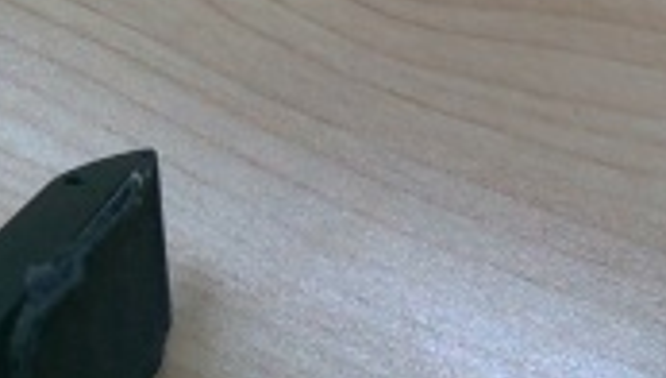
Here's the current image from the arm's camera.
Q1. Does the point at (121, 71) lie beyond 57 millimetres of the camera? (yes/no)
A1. yes

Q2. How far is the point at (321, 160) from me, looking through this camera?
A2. about 116 millimetres

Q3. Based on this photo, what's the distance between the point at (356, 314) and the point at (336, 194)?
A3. about 17 millimetres

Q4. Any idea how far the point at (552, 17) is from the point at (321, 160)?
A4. about 42 millimetres

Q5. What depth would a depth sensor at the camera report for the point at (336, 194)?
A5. about 114 millimetres

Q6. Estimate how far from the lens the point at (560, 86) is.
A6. about 119 millimetres

